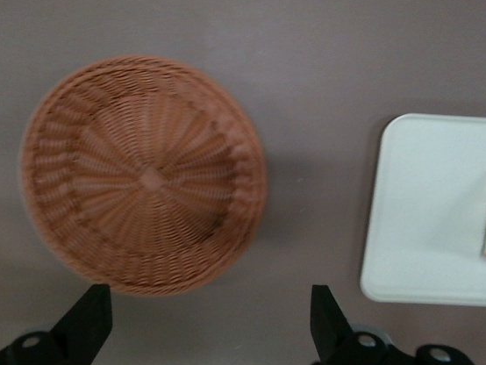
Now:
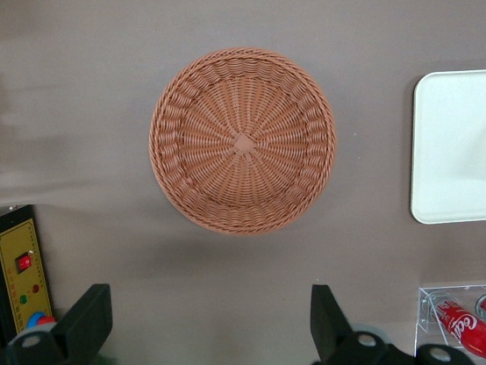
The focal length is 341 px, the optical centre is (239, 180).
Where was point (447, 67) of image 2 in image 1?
[429, 109]
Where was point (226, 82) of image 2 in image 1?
[135, 96]
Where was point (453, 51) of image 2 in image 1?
[439, 88]
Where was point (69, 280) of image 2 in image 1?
out of view
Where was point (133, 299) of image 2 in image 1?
hidden
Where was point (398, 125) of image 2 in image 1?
[357, 175]
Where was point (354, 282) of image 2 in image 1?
[282, 355]
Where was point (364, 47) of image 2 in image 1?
[322, 70]
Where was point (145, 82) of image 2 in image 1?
[32, 85]
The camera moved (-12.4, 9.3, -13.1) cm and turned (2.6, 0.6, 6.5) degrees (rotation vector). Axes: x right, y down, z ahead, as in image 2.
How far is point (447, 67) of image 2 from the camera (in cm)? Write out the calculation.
Same point in image 1: (429, 109)
Lens distortion: small
Corrected for the turn = (429, 109) rotated by (-2.6, -0.6, -6.5) degrees = (414, 105)
Disparity in y = 105 - 67 = 38 px
Pixels from centre = 105 - 180 = -75 px
Depth = (focal length * move down - pixels from centre * move ahead) / disparity = (341 * 9.3 - (-75) * (-13.1)) / 38 = (3171.3 - 982.5) / 38 = 2188.8 / 38 = 57.6 cm
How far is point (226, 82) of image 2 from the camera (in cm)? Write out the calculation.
Same point in image 1: (135, 96)
Lens distortion: small
Corrected for the turn = (135, 96) rotated by (-2.6, -0.6, -6.5) degrees = (124, 124)
Disparity in x = 124 - 226 = -102 px
Pixels from centre = 124 - 239 = -115 px
Depth = (focal length * move right - pixels from centre * move ahead) / disparity = (341 * (-12.4) - (-115) * (-13.1)) / (-102) = (-4228.4 - 1506.5) / (-102) = -5734.9 / (-102) = 56.2 cm
